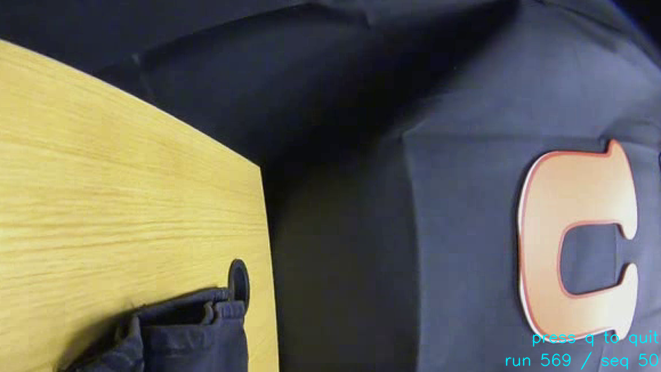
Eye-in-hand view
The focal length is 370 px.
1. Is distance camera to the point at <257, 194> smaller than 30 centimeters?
No.
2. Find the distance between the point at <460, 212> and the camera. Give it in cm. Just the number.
42.8
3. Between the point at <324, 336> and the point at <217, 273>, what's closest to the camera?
point at <217, 273>
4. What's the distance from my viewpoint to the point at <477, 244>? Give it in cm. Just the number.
42.2
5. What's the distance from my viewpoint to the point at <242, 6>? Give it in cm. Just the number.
42.8
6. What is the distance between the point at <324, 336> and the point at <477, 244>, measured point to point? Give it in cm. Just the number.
23.0
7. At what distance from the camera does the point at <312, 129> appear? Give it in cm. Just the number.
48.4
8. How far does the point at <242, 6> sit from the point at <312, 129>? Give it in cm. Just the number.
21.0
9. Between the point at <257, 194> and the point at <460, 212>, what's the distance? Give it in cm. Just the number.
25.1
